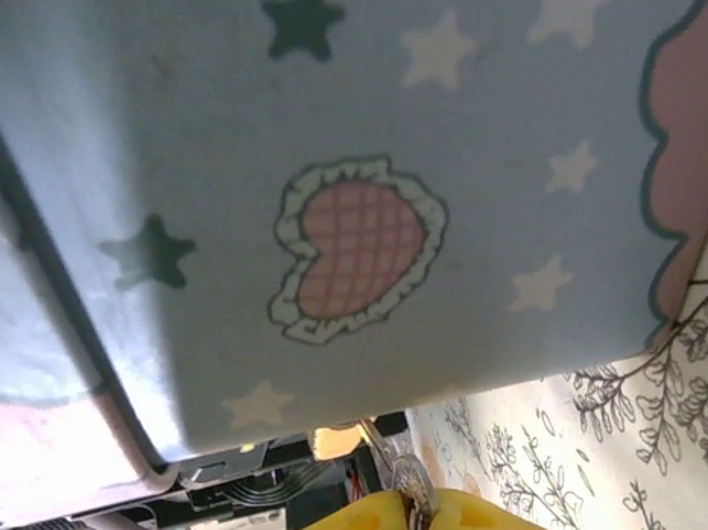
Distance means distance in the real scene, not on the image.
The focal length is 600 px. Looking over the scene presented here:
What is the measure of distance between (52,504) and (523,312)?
0.054 m

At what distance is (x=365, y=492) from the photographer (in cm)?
45.2

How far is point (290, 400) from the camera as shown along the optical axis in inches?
2.42

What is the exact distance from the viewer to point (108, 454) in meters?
0.061

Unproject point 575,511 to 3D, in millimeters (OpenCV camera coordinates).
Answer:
(40, 44, 102)

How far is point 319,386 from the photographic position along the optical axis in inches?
2.41

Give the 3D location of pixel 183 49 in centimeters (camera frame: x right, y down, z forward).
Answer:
(-1.2, -1.5, 4.3)

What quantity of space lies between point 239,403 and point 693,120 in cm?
5.1

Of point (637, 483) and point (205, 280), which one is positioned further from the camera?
point (637, 483)

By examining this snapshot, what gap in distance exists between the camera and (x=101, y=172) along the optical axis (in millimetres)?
47

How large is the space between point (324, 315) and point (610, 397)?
5.1cm

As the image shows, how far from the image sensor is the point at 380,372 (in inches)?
2.44

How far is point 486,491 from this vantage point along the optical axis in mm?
156

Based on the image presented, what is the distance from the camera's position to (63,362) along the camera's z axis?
2.13 inches

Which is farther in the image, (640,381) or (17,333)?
(640,381)

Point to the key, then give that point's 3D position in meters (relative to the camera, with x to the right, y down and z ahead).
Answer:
(407, 476), at (0.008, 0.032, 0.087)

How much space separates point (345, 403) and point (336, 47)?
0.036 meters

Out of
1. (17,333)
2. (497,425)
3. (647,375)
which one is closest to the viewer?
(17,333)
